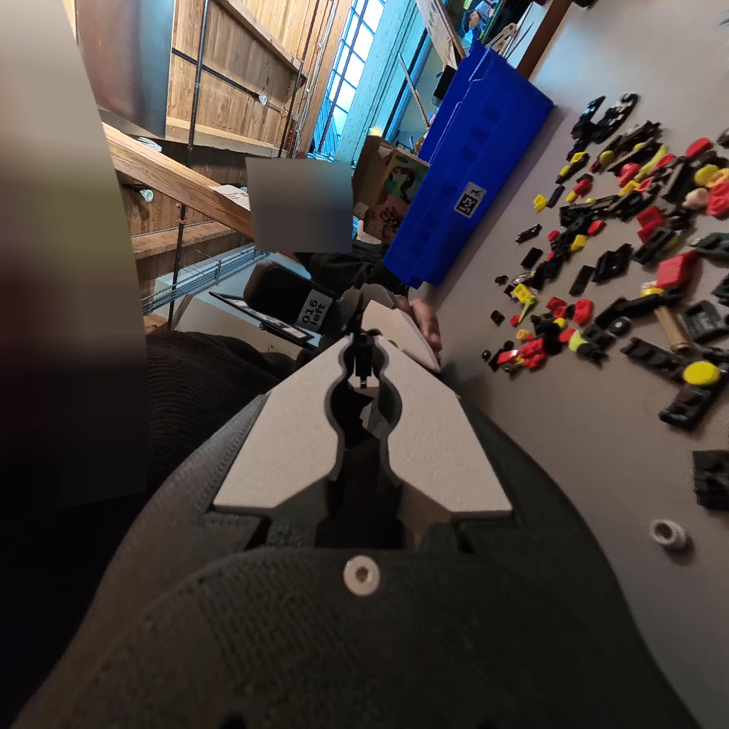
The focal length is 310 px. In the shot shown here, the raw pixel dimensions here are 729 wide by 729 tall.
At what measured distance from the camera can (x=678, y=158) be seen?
150 millimetres

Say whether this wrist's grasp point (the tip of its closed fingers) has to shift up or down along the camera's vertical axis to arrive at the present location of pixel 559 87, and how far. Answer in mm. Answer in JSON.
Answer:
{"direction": "up", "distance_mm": 338}

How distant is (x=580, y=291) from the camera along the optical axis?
0.587ft

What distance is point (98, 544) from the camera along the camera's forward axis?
0.695 feet

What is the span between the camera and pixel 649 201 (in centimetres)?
16.1

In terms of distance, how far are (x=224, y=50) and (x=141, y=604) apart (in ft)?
17.329

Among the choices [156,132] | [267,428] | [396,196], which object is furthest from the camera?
[156,132]

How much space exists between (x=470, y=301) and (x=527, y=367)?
0.168m

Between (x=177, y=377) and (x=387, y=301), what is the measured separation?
0.786 ft

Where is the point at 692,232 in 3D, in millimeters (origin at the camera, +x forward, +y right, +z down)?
(131, 141, -57)

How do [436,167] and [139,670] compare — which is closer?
[139,670]

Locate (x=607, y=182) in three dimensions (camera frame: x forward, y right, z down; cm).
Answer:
(20.5, 16.3, -12.2)

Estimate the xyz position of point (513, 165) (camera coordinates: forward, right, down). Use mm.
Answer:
(417, 204, -271)

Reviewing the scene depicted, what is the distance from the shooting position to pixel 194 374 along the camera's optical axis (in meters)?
0.337

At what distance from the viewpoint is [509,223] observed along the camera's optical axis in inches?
13.44

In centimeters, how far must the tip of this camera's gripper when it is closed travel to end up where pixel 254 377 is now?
28.0

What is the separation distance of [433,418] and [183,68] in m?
4.711

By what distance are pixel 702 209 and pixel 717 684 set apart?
0.546ft

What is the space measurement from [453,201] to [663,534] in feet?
1.504

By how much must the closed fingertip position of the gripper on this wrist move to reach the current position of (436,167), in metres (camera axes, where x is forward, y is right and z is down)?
(0.269, 0.099, -0.258)

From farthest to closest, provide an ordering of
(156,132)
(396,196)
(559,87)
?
(156,132), (396,196), (559,87)

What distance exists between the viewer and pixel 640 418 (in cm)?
11.7

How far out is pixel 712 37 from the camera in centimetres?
17.3

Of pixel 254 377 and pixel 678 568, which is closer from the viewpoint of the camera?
pixel 678 568

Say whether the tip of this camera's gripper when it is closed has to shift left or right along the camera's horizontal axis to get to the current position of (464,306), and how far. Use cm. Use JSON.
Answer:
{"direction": "right", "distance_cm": 11.8}

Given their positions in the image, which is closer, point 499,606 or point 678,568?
point 499,606

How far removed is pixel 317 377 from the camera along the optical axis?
10.2cm
